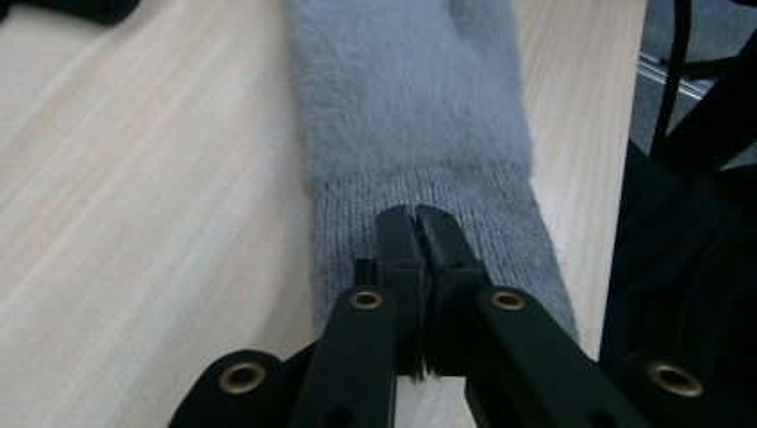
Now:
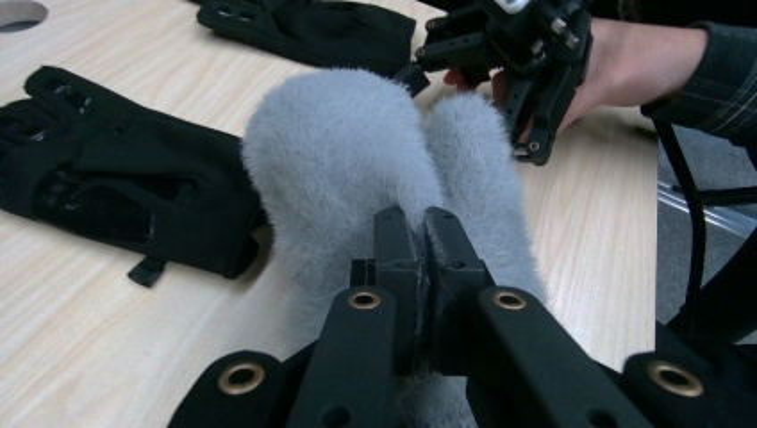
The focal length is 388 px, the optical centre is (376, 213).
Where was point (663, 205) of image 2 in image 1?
[644, 79]
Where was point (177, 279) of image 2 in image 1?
[28, 24]
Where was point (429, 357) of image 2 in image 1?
on the gripper
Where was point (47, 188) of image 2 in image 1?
out of view
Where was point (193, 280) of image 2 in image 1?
[52, 27]
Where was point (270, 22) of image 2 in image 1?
out of view
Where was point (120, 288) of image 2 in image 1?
out of view
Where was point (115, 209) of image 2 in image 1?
out of view
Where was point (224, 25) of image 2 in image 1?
out of view
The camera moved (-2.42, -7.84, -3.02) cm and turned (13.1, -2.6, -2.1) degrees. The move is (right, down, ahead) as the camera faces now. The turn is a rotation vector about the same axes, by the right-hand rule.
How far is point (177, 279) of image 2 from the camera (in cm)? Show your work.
Same point in image 1: (28, 24)
Lens distortion: small
Without the rotation = (28, 24) rotated by (-13.1, 2.6, 2.1) degrees = (89, 118)
Disparity in y = 118 - 279 = -161 px
Pixels from centre = 118 - 213 = -95 px
Depth = (focal length · move down - pixels from centre · move ahead) / disparity = (388 · (-7.84) - (-95) · (-3.02)) / (-161) = (-3041.92 - 286.9) / (-161) = -3328.82 / (-161) = 20.7 cm
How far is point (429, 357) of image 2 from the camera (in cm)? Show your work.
Same point in image 1: it moves with the camera, so can't triangulate
Estimated depth ≈ 8.7 cm
